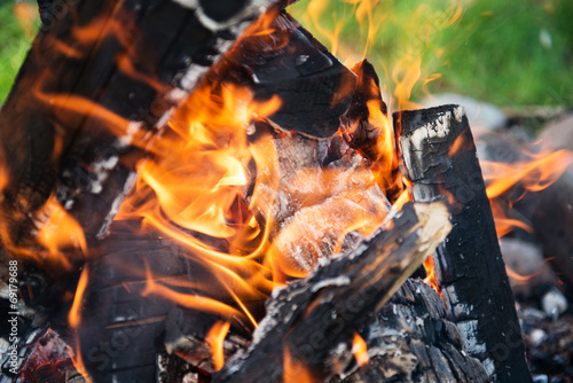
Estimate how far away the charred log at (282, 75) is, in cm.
120.6
